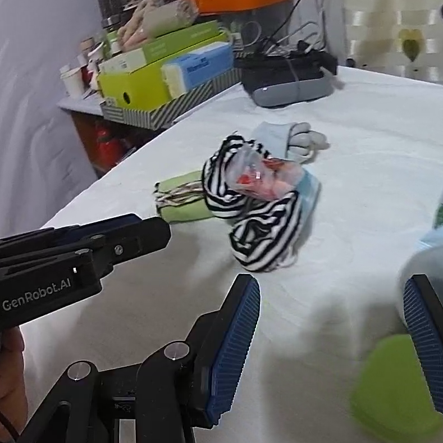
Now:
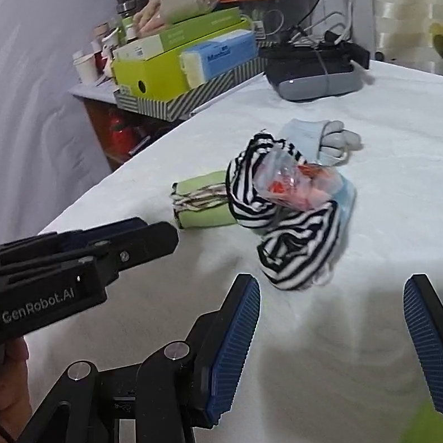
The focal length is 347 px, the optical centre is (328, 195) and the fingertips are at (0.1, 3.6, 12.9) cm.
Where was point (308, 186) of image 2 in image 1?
[272, 177]
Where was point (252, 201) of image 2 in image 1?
[224, 194]
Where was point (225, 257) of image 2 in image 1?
[203, 248]
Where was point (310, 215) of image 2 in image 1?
[275, 204]
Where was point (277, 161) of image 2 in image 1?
[246, 159]
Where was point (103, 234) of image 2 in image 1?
[98, 229]
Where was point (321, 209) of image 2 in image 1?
[284, 198]
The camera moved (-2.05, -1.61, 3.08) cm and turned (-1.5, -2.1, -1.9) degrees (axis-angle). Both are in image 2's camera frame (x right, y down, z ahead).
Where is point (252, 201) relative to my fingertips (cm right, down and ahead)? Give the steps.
In image 1: (224, 194)
Lens distortion: small
Without the rotation = (224, 194) rotated by (1.5, 2.1, 1.9) degrees = (238, 182)
Parallax in y = 182 - 201 = -19 px
Pixels from centre = 182 - 195 = -13 px
Depth = (focal length × move down - pixels from centre × move ahead) / parallax = (347 × (-1.61) - (-13) × 3.08) / (-19) = (-558.67 - (-40.04)) / (-19) = -518.63 / (-19) = 27.3 cm
Right of the camera = (x - centre x) × depth / focal length = (252 - 328) × 27.3 / 347 = -6.0 cm
Down from the camera = (y - centre y) × depth / focal length = (201 - 195) × 27.3 / 347 = 0.5 cm
From the fingertips = (right, down, depth) - fingertips = (-6.0, 0.5, 27.3) - (0.1, 3.6, 12.9) = (-6.1, -3.1, 14.4) cm
Is that point where the fingertips would close? no
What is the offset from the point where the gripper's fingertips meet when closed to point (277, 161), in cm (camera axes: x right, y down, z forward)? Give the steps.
In image 1: (246, 159)
Lens distortion: too large to triangulate
Depth ≈ 26.4 cm
Right of the camera = (x - centre x) × depth / focal length = (277 - 328) × 26.4 / 347 = -3.9 cm
Down from the camera = (y - centre y) × depth / focal length = (161 - 195) × 26.4 / 347 = -2.6 cm
From the fingertips = (right, down, depth) - fingertips = (-3.9, -2.6, 26.4) - (0.1, 3.6, 12.9) = (-4.0, -6.2, 13.5) cm
Is that point where the fingertips would close? no
